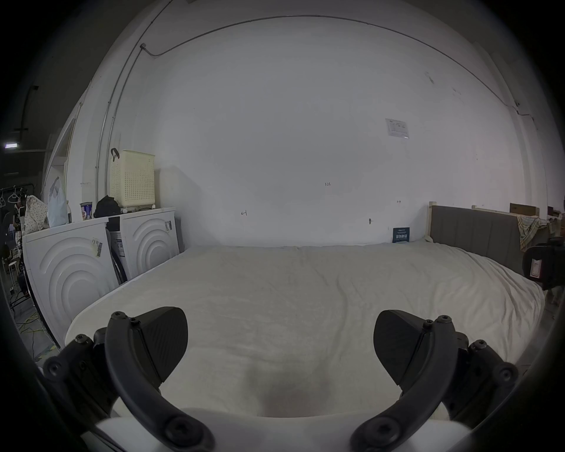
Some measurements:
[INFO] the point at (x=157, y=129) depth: 122.1 centimeters
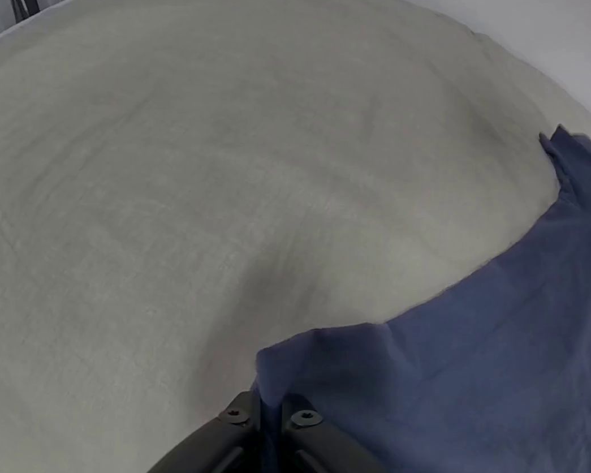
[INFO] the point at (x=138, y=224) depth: 17.7 centimeters
